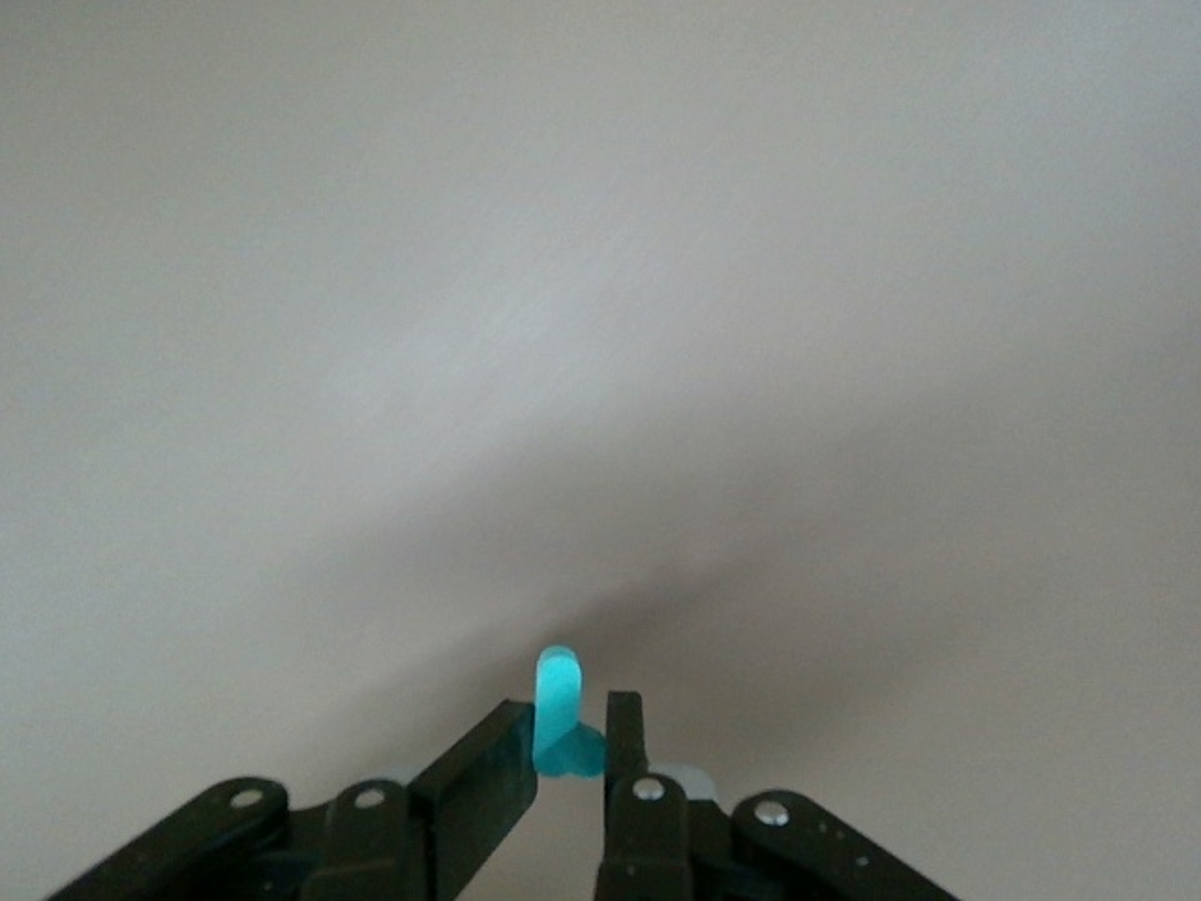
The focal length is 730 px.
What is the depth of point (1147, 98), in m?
0.253
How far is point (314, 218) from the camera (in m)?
0.237
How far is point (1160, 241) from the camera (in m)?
0.256
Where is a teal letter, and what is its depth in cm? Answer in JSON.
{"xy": [558, 710], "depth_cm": 15.3}
